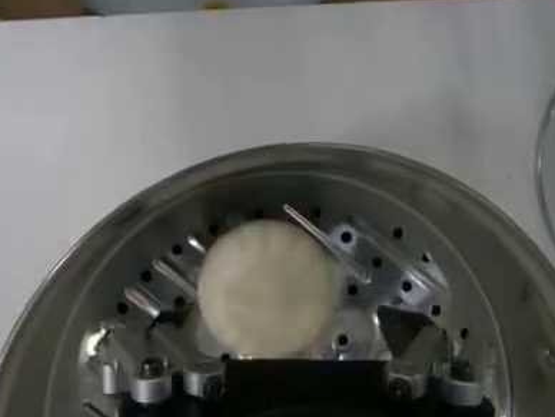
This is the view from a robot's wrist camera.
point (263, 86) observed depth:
44.2 centimeters.
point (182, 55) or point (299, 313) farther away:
Point (182, 55).
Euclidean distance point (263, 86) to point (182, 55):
8.1 centimeters.
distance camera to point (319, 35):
45.4 centimeters.
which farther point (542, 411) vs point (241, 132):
Point (241, 132).
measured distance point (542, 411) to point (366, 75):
31.8 centimeters.
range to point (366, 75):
46.1 centimeters.
